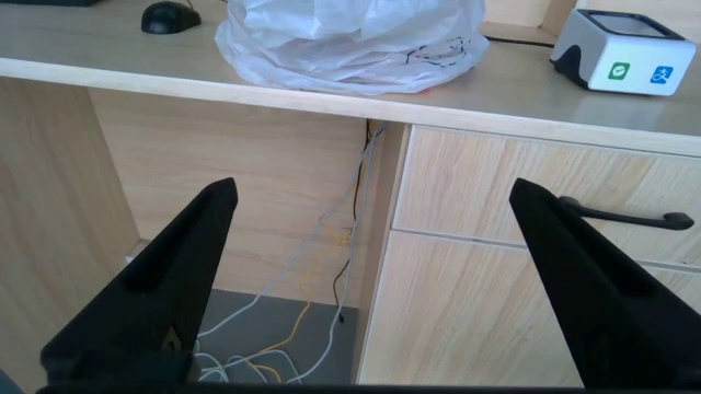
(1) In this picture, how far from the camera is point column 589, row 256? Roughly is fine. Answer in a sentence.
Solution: I'd estimate 9 cm.
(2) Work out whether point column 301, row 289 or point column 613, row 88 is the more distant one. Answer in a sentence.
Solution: Point column 301, row 289, it's more distant.
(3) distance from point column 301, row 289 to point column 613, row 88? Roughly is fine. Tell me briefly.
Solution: 106 cm or so.
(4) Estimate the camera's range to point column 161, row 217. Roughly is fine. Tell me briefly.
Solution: Somewhere near 113 cm.
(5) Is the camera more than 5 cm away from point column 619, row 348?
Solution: yes
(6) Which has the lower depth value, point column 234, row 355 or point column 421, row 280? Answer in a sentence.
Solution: It looks like point column 421, row 280 is nearer.
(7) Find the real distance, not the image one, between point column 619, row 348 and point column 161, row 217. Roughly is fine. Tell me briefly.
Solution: Estimated: 124 cm.
